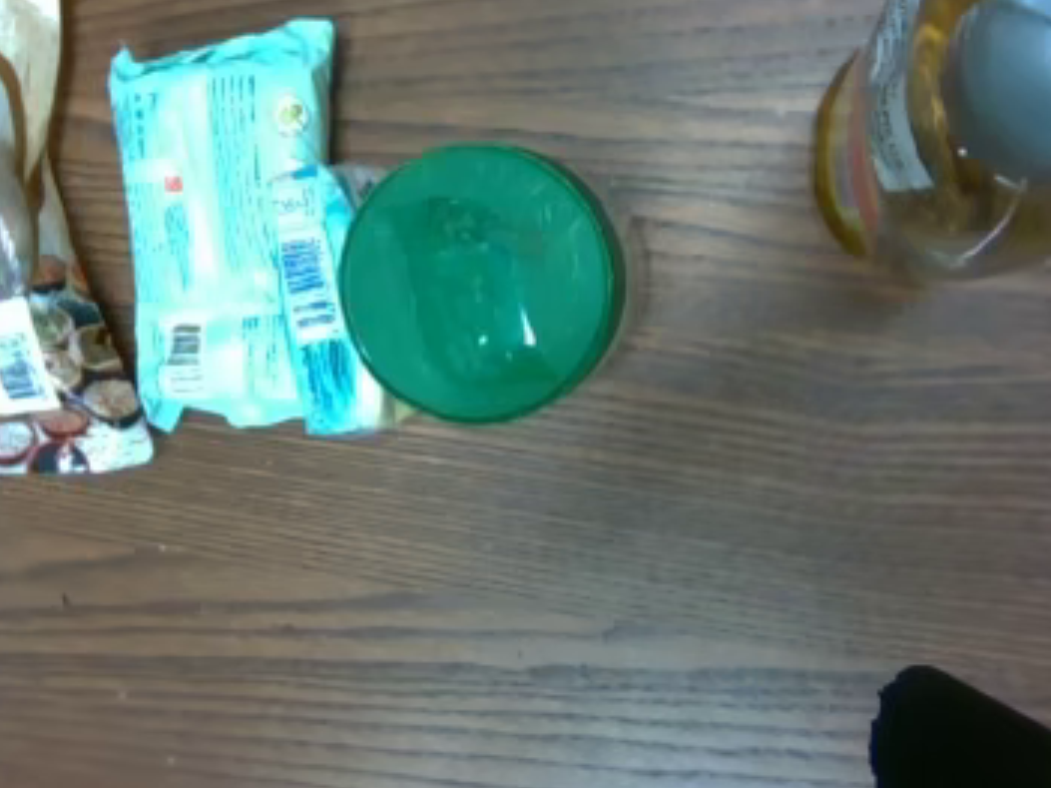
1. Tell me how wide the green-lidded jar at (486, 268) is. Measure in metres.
0.066
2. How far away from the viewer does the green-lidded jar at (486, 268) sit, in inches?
8.8
